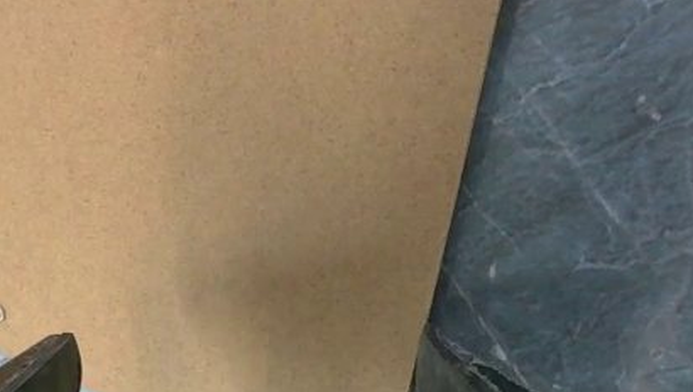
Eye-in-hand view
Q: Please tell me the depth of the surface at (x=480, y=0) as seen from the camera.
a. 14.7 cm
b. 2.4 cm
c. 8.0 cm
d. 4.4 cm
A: a
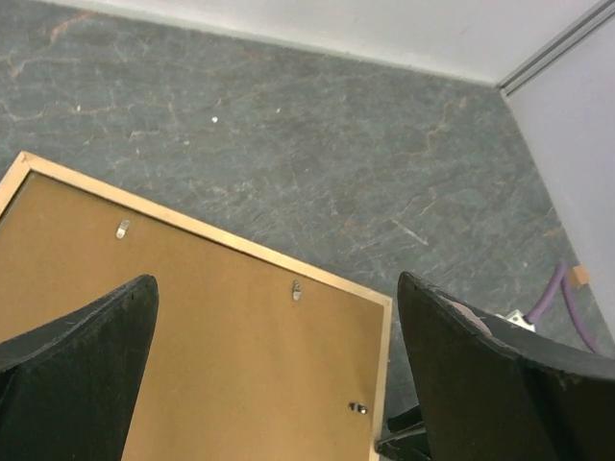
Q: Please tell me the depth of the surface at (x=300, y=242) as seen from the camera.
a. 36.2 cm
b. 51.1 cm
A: b
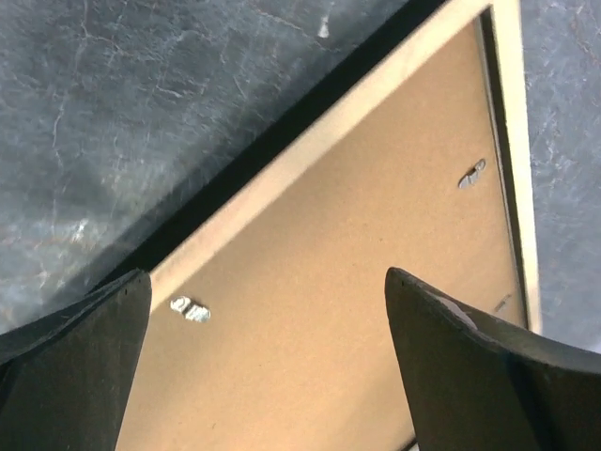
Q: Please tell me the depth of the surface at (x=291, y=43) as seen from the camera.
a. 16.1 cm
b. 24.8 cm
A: a
